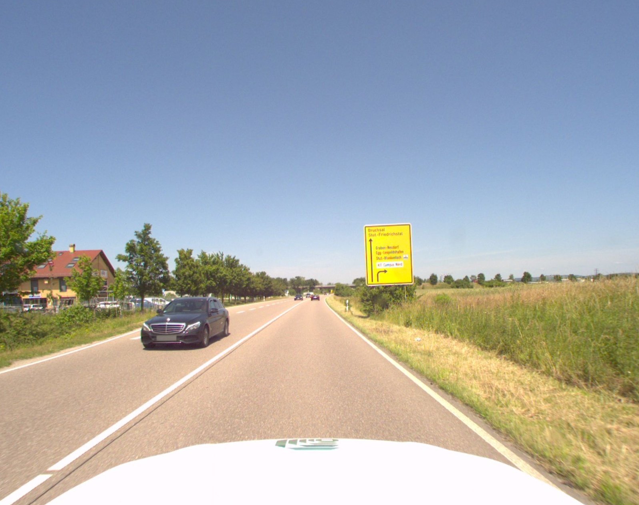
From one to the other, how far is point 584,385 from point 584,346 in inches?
53.8

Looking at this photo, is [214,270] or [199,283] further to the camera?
[214,270]

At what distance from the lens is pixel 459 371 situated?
689 centimetres

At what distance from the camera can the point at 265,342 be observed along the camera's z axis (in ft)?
38.3

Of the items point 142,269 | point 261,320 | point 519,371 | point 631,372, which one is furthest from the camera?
point 142,269

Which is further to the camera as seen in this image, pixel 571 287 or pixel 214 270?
pixel 214 270

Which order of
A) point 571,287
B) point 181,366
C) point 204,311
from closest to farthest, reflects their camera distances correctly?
1. point 181,366
2. point 204,311
3. point 571,287

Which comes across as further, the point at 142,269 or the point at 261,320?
the point at 142,269

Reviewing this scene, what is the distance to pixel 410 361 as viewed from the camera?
8083mm

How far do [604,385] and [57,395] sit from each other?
26.8 ft

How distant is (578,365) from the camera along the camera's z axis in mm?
6298

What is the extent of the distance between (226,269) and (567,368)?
5997 centimetres

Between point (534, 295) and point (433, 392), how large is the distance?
8914 millimetres

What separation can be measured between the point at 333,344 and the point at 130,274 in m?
28.0

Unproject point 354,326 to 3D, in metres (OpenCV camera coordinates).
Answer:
(1.50, 3.29, 17.21)

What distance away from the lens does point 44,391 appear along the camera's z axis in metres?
5.79

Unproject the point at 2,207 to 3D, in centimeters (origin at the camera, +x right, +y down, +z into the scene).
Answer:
(-1441, -199, 1721)

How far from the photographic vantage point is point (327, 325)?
709 inches

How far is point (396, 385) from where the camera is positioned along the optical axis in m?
6.19

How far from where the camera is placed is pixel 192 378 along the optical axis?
265 inches

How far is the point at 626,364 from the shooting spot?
579 centimetres

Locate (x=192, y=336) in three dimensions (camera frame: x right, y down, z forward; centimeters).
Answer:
(-392, 254, 1159)

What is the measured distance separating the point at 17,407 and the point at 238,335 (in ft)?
30.0
